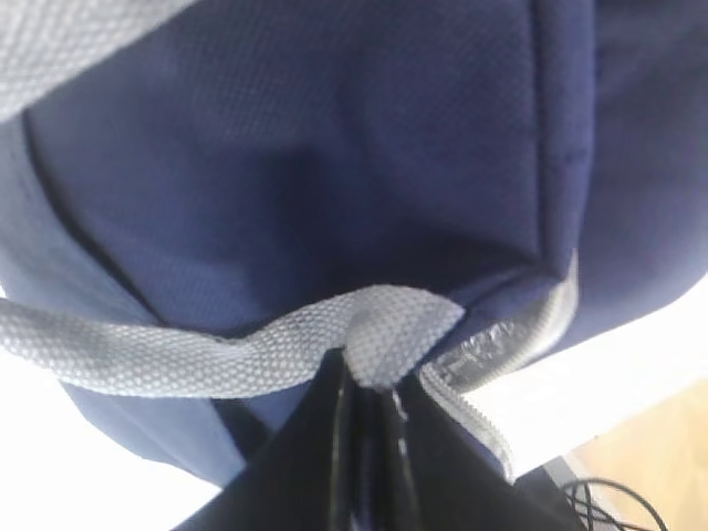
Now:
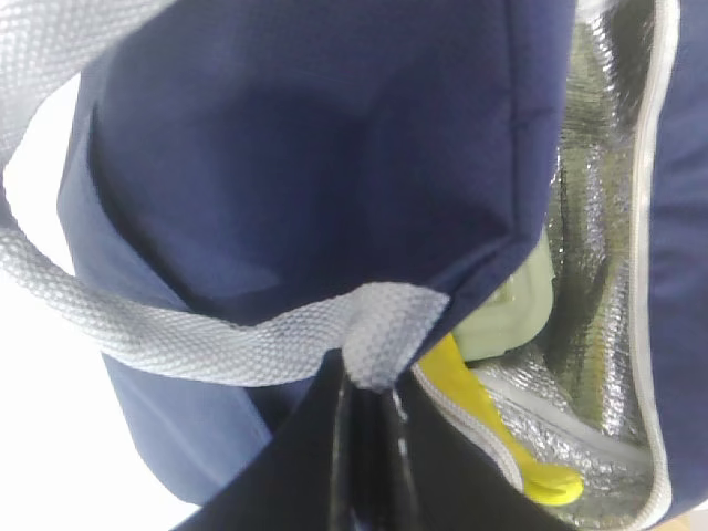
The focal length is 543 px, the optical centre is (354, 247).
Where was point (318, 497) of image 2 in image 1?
on the gripper
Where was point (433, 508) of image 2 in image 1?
on the gripper
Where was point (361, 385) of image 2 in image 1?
moved
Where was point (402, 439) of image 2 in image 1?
on the gripper
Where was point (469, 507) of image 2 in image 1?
on the gripper
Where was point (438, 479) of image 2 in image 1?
on the gripper
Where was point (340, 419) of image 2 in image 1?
on the gripper
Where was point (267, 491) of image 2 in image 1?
on the gripper
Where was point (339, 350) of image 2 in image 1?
moved
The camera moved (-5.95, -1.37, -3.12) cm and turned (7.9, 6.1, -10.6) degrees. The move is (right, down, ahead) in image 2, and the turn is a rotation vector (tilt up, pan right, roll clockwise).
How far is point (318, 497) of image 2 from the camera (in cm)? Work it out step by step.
Same point in image 1: it moves with the camera, so can't triangulate
Depth ≈ 6.6 cm
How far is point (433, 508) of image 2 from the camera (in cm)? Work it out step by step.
Same point in image 1: it moves with the camera, so can't triangulate
Depth ≈ 6.4 cm
